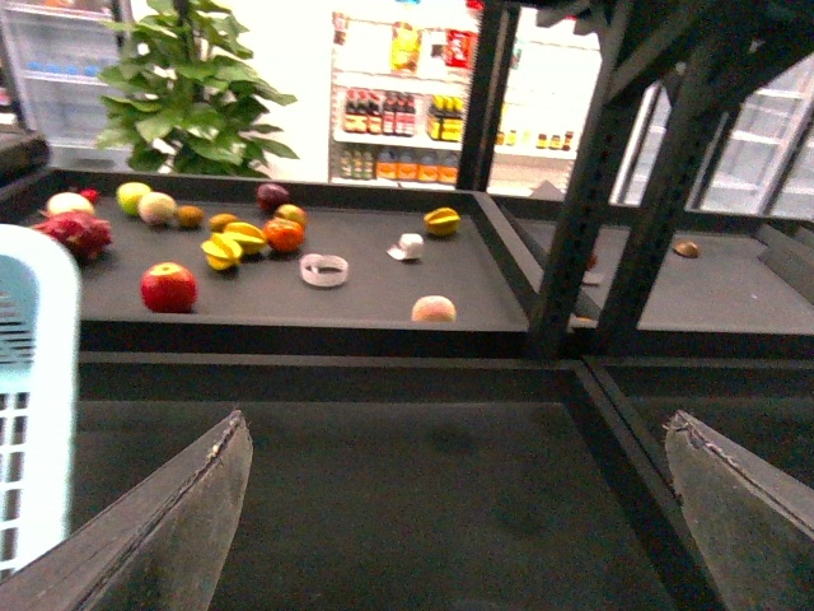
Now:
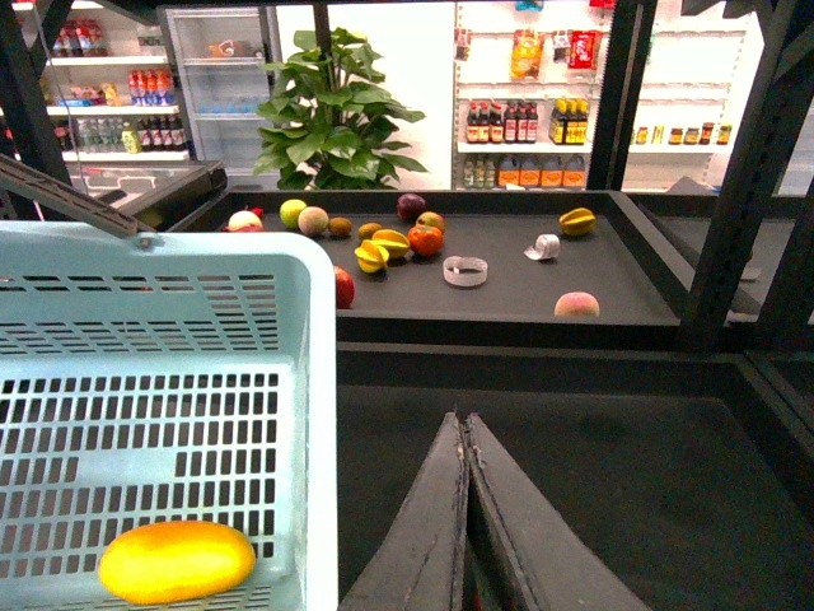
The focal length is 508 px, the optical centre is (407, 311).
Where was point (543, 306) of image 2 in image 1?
[401, 310]
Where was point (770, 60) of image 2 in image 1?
[604, 80]
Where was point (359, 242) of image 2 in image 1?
[208, 235]
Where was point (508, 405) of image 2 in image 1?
[356, 417]
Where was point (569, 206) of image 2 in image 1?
[435, 205]
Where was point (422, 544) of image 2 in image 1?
on the gripper
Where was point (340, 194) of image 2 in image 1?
[191, 179]
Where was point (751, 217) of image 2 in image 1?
[588, 229]
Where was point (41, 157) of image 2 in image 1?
out of view
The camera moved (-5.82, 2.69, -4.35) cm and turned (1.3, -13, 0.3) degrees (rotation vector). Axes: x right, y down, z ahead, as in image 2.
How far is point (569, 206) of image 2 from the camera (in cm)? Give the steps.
Same point in image 1: (435, 205)
Lens distortion: small
Without the rotation = (435, 205) rotated by (-1.3, 13, -0.3) degrees = (553, 213)
Shift in x = 553 − 569 = -16 px
Pixels from centre = 553 − 407 = 146 px
Depth = (focal length × move right − pixels from centre × move ahead) ÷ shift = (508 × (-5.82) − 146 × (-4.35)) ÷ (-16) = (-2956.56 − (-635.1)) ÷ (-16) = -2321.46 ÷ (-16) = 145.1 cm
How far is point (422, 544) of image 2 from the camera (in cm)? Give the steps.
Same point in image 1: it moves with the camera, so can't triangulate
Estimated depth ≈ 6.6 cm
